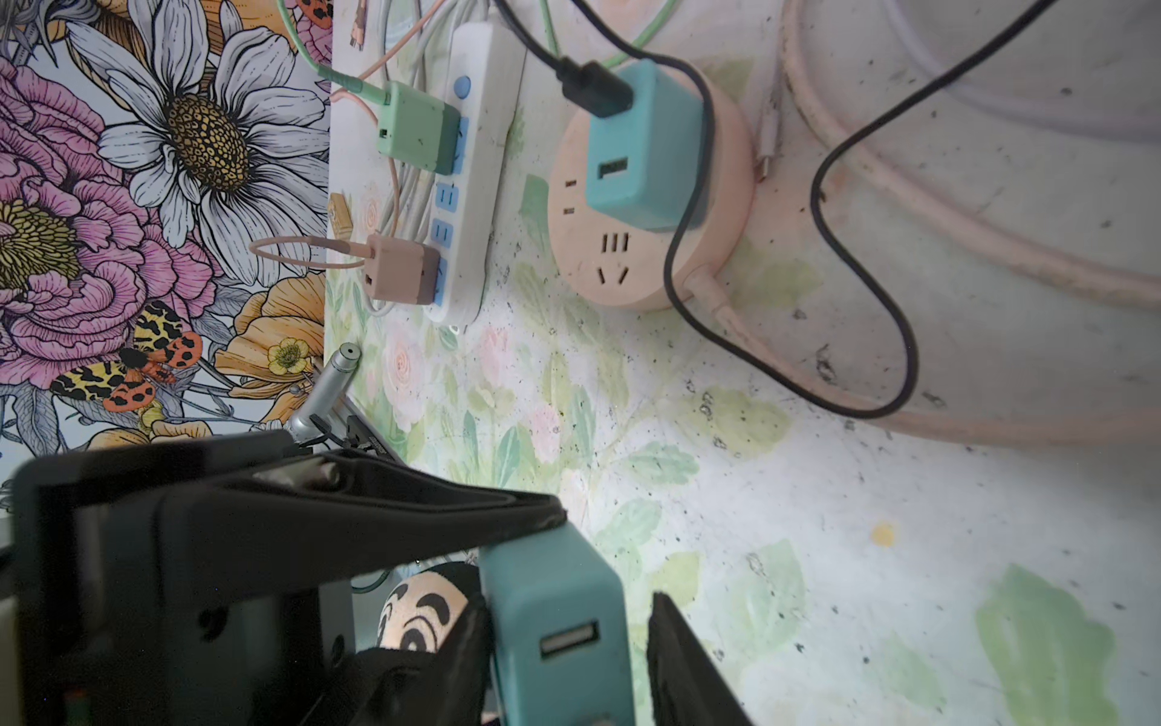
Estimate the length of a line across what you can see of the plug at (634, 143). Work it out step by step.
True span ≈ 3.9 cm
Endpoints: (588, 140), (698, 149)
Apparent span = √((698 − 588)² + (149 − 140)²) = 110 px
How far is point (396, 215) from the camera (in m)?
0.397
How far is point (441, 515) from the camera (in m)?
0.094
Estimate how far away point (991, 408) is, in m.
0.127
